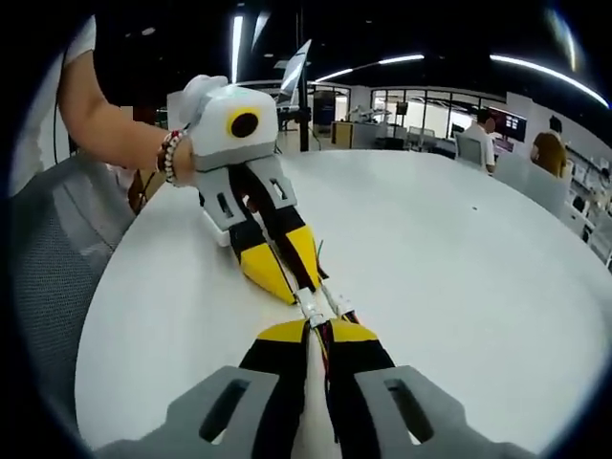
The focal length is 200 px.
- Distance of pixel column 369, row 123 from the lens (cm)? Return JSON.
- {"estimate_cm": 430.5}
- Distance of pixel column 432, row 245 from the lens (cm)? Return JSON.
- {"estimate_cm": 20.4}
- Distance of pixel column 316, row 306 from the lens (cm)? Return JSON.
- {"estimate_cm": 13.9}
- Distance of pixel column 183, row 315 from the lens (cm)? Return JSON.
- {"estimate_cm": 12.5}
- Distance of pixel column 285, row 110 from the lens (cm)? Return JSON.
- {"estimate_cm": 51.1}
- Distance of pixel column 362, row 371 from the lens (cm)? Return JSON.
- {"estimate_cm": 6.1}
